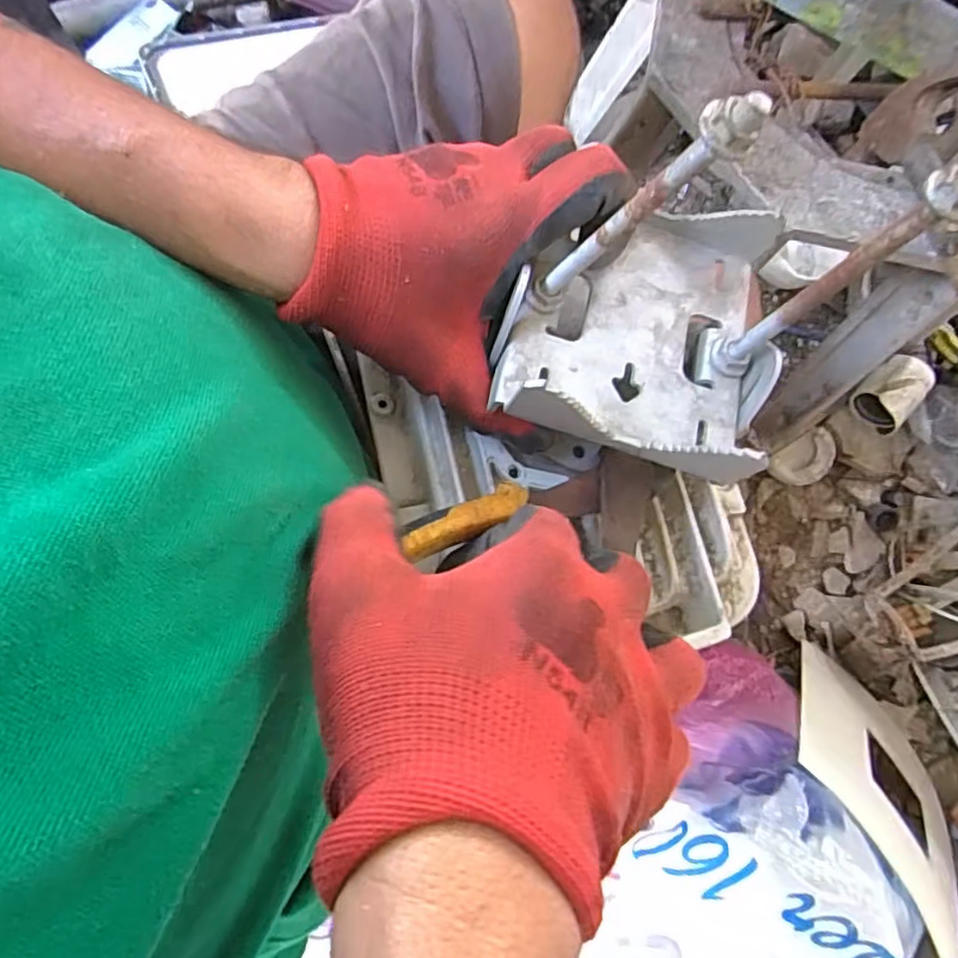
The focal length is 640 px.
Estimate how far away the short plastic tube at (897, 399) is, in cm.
77.7
